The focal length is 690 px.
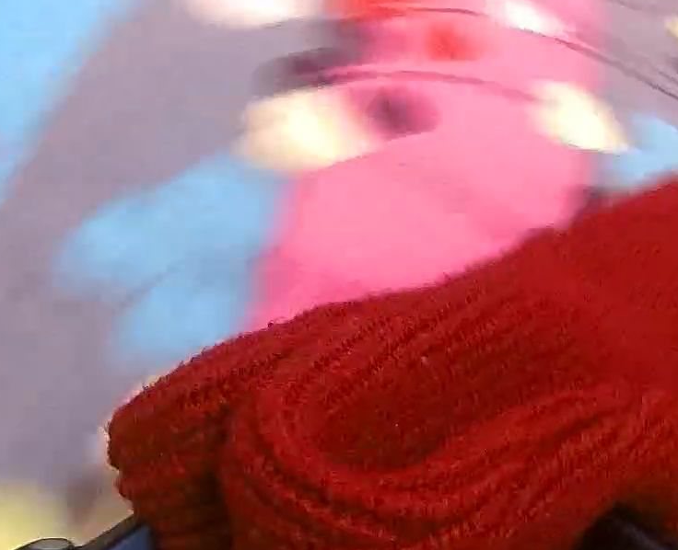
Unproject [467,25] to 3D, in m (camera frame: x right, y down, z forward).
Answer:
(0.060, -0.124, 0.317)

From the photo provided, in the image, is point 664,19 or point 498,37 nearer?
point 498,37

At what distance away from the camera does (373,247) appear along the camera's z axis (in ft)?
0.805

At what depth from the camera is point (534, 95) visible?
0.309 meters

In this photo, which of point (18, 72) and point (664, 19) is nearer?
point (18, 72)

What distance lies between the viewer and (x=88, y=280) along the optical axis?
0.683ft

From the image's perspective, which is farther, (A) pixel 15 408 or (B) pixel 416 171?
(B) pixel 416 171

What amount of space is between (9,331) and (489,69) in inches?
9.21

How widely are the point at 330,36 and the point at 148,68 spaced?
0.265ft

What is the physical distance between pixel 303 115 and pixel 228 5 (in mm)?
65

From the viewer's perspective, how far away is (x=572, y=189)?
290 millimetres

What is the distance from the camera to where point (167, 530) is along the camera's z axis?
0.387ft

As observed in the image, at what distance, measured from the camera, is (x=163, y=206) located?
0.227m

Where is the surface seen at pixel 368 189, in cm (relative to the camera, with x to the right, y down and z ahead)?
(1.1, -3.2, 25.6)

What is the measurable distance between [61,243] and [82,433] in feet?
0.204

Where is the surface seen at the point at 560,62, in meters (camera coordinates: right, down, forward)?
(0.111, -0.112, 0.327)

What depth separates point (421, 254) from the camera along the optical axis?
9.85 inches

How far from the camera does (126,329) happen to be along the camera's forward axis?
0.674 feet

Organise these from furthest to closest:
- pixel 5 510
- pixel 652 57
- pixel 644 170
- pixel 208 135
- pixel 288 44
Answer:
pixel 652 57 → pixel 644 170 → pixel 288 44 → pixel 208 135 → pixel 5 510

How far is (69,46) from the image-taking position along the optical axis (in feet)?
0.793

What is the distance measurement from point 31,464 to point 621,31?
1.206ft

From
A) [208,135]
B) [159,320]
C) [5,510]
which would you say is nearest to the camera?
[5,510]

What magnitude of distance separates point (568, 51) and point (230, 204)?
8.15 inches
